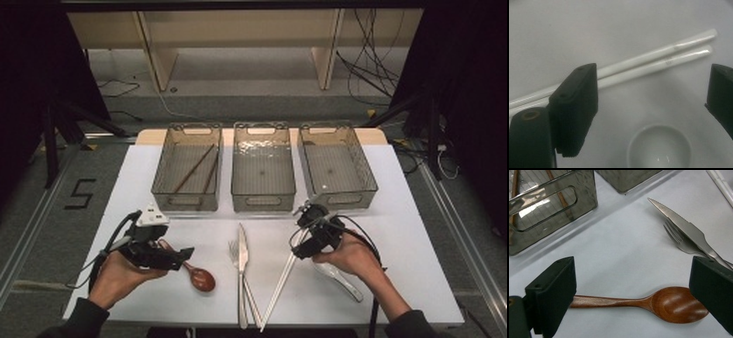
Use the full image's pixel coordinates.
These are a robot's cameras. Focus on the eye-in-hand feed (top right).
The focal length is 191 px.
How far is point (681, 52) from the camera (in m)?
0.146
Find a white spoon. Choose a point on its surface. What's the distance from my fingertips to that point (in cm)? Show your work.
Where the fingertips would meet: pixel (650, 74), depth ≈ 11.2 cm
White spoon: pixel (659, 150), depth ≈ 14.0 cm
Ahead = object depth − fingertip depth = 14.0 − 11.2 = 2.8 cm
Right of the fingertips ≈ 0.9 cm
Down from the fingertips ≈ 5.8 cm
Distance = √(ahead² + right² + down²) = √(2.8² + 0.9² + 5.8²) = 6.5 cm
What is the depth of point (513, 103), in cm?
14.6
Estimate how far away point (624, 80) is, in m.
0.145
